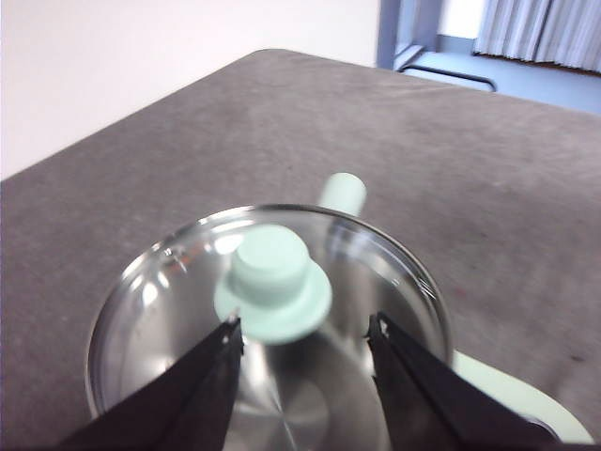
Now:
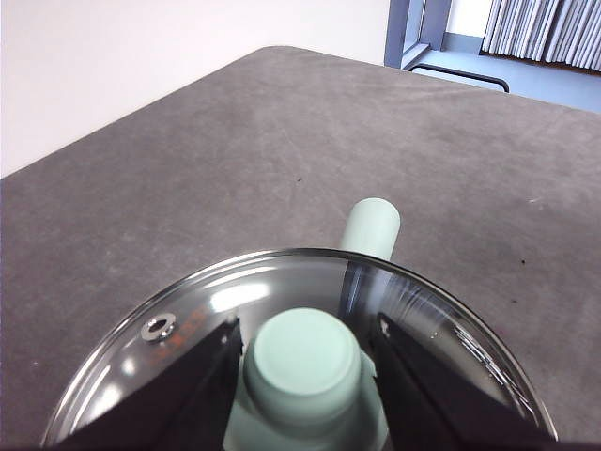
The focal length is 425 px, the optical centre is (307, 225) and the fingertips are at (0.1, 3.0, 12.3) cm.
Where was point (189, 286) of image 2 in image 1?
[193, 230]
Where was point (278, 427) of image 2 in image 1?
[254, 299]
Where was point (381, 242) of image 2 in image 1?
[348, 207]
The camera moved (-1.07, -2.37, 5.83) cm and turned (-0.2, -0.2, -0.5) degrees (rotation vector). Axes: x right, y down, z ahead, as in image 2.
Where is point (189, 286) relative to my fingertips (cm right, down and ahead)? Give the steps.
Same point in image 1: (193, 230)
Lens distortion: small
With the camera's turn undone = (193, 230) rotated by (0.2, 0.2, 0.5) degrees = (195, 228)
Parallax in y = 228 - 286 = -58 px
Pixels from centre = 228 - 225 = 3 px
Depth = (focal length * move down - pixels from centre * move ahead) / parallax = (425 * (-2.37) - 3 * 5.83) / (-58) = (-1007.25 - 17.49) / (-58) = -1024.74 / (-58) = 17.7 cm
Right of the camera = (x - centre x) * depth / focal length = (189 - 307) * 17.7 / 425 = -4.9 cm
Down from the camera = (y - centre y) * depth / focal length = (286 - 225) * 17.7 / 425 = 2.5 cm
From the fingertips = (right, down, depth) - fingertips = (-4.9, 2.5, 17.7) - (0.1, 3.0, 12.3) = (-5.0, -0.5, 5.4) cm
Between the fingers? no
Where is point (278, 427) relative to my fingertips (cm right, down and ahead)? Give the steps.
Same point in image 1: (254, 299)
Lens distortion: small
With the camera's turn undone = (254, 299) rotated by (0.2, 0.2, 0.5) degrees = (255, 297)
Parallax in y = 297 - 427 = -130 px
Pixels from centre = 297 - 225 = 72 px
Depth = (focal length * move down - pixels from centre * move ahead) / parallax = (425 * (-2.37) - 72 * 5.83) / (-130) = (-1007.25 - 419.76) / (-130) = -1427.01 / (-130) = 11.0 cm
Right of the camera = (x - centre x) * depth / focal length = (278 - 307) * 11.0 / 425 = -0.8 cm
Down from the camera = (y - centre y) * depth / focal length = (427 - 225) * 11.0 / 425 = 5.2 cm
From the fingertips = (right, down, depth) - fingertips = (-0.8, 5.2, 11.0) - (0.1, 3.0, 12.3) = (-0.9, 2.2, -1.3) cm
Between the fingers? maybe
